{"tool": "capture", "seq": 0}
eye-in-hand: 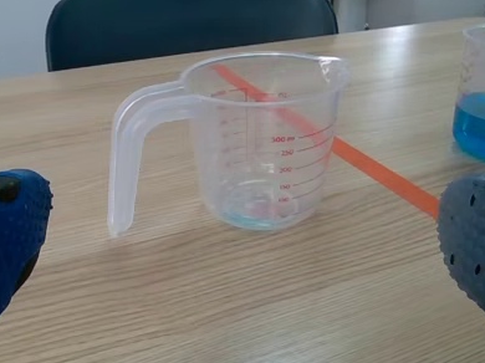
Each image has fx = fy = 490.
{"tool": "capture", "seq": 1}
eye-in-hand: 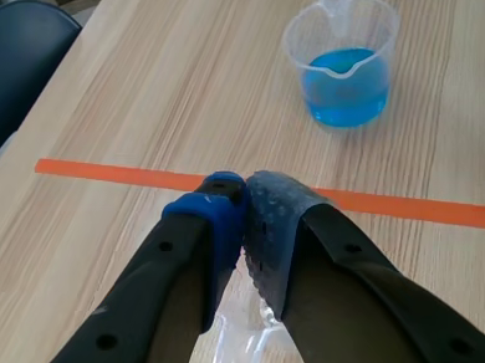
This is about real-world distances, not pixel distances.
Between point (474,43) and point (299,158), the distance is 204 mm.
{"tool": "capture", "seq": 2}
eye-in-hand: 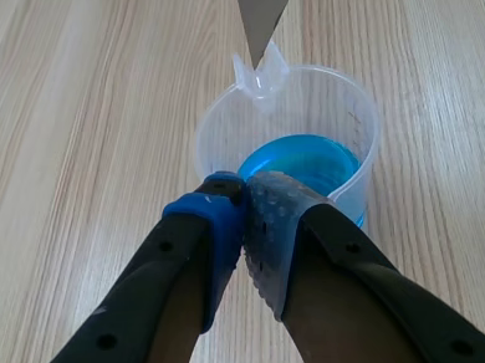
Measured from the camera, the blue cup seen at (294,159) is 308 mm away.
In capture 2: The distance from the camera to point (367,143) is 256 mm.
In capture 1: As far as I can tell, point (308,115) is 492 mm from the camera.
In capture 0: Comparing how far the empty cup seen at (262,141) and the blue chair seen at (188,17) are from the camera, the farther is the blue chair.
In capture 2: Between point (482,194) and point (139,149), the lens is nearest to point (482,194).
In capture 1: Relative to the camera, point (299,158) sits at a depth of 463 mm.
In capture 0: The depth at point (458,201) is 106 mm.
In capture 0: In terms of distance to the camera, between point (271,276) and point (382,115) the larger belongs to point (382,115).
